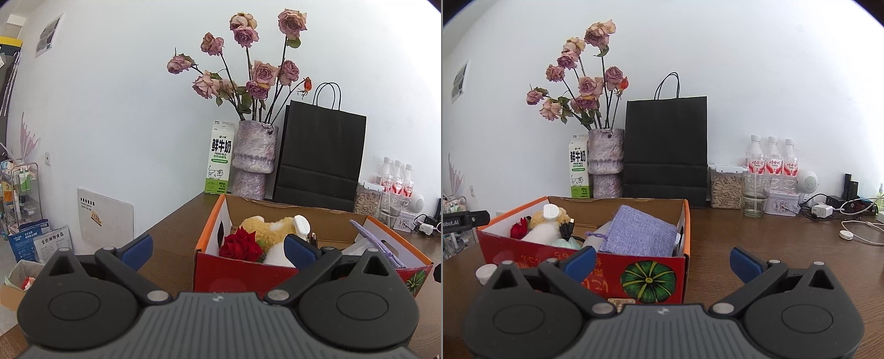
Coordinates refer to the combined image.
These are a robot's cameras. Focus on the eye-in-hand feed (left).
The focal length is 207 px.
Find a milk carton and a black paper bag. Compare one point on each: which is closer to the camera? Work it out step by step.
Milk carton: pixel (218, 158), depth ~ 63.7 cm
Black paper bag: pixel (319, 154), depth ~ 54.9 cm
Depths: 54.9 < 63.7
Answer: black paper bag
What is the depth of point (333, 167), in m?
0.540
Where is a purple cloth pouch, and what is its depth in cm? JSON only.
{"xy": [381, 245], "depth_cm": 20.2}
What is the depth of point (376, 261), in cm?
7.4
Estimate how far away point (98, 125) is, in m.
0.854
